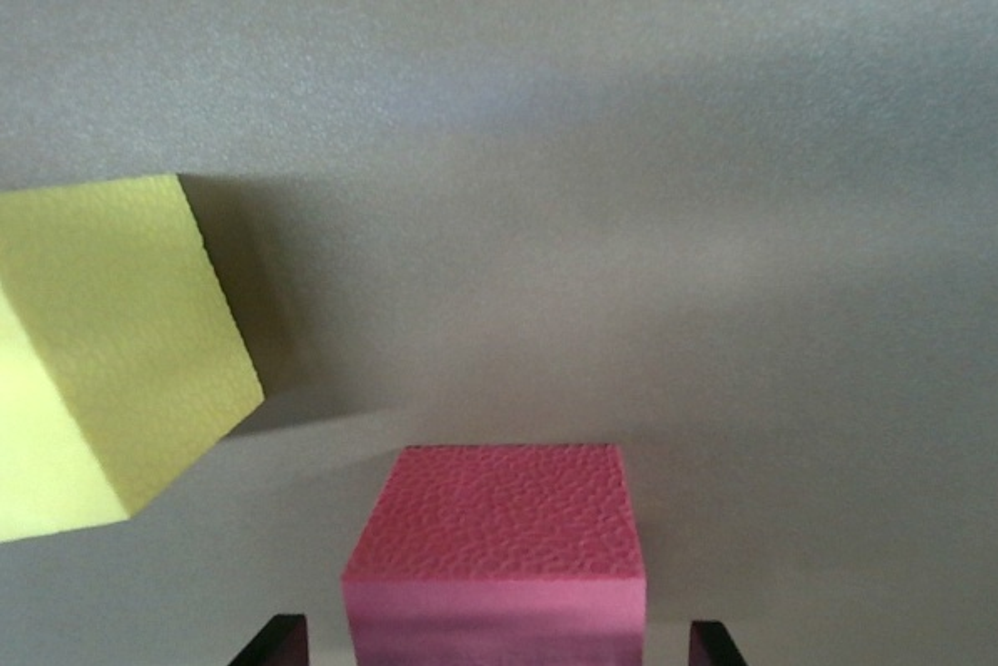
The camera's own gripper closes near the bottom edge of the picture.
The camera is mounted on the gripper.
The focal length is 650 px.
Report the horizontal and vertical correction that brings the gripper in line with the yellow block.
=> Left by 7 cm, up by 7 cm.
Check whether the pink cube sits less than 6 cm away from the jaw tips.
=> Yes.
